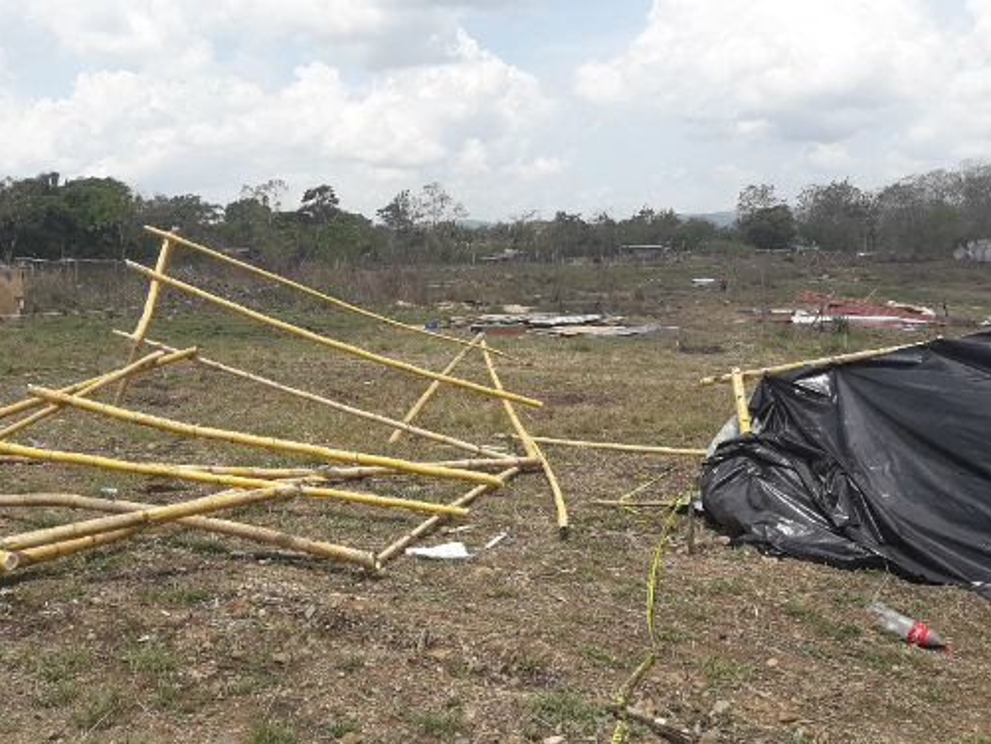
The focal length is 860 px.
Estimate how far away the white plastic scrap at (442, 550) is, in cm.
450.8
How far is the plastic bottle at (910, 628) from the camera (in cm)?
368.6
